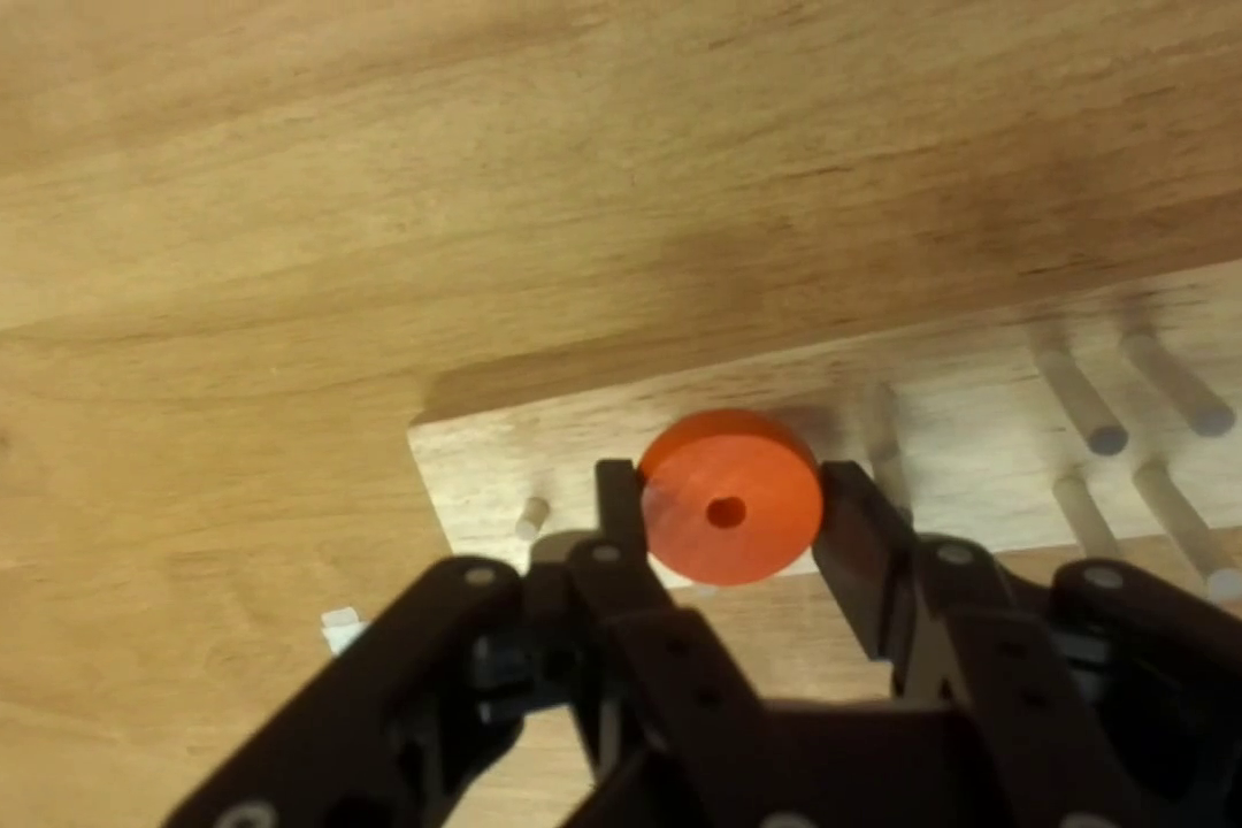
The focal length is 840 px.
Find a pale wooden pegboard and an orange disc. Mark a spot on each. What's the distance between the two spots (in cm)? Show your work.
Pale wooden pegboard: pixel (961, 455), depth ≈ 17.3 cm
Orange disc: pixel (756, 543), depth ≈ 16.2 cm
Offset across the image ≈ 4.8 cm
Depth offset = 17.3 − 16.2 = 1.1 cm
Distance = √(offset across the image² + depth offset²) = √(4.8² + 1.1²) = 4.9 cm
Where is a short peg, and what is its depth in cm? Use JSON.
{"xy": [531, 519], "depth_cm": 20.4}
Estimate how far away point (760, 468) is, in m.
0.156
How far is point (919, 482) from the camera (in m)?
0.178
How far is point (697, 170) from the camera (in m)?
0.176
